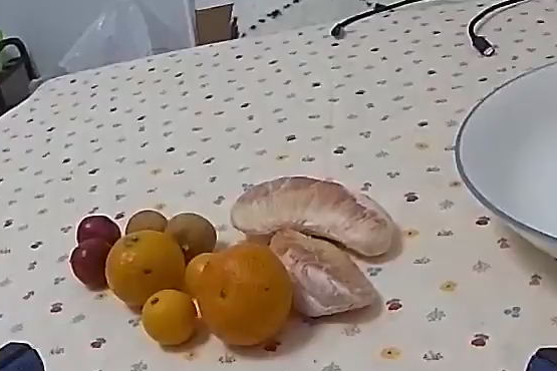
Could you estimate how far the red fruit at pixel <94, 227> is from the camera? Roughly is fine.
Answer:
About 16 inches
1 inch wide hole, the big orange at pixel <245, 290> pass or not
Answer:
No
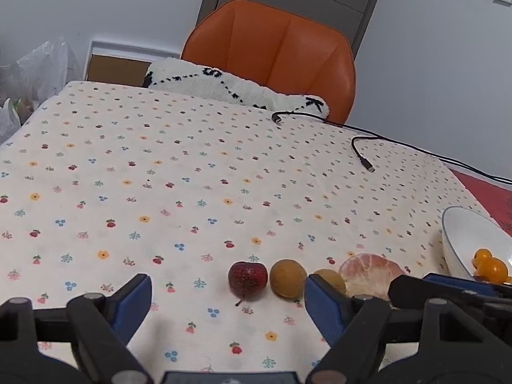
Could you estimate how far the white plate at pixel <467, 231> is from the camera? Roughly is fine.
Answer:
About 14 inches
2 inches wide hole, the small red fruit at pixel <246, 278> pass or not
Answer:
Yes
